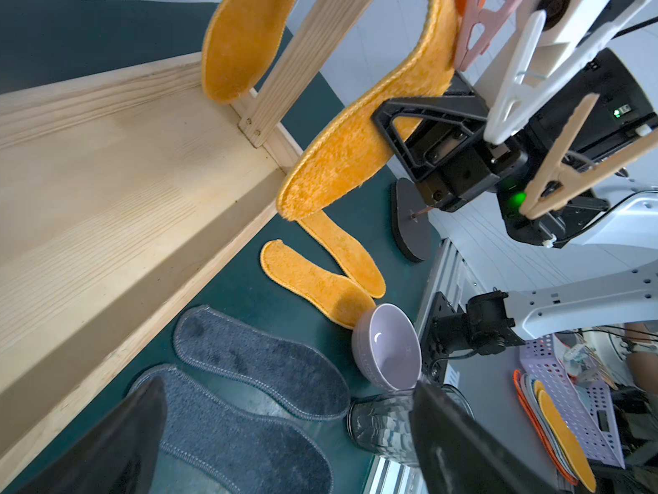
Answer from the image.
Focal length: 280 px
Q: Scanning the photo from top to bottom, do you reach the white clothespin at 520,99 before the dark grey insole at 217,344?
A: yes
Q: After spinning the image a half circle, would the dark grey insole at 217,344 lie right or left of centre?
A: right
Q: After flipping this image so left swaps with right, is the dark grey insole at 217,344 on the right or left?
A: right
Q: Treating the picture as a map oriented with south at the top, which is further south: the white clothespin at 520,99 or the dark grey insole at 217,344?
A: the white clothespin
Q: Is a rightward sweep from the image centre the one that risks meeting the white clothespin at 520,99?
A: yes
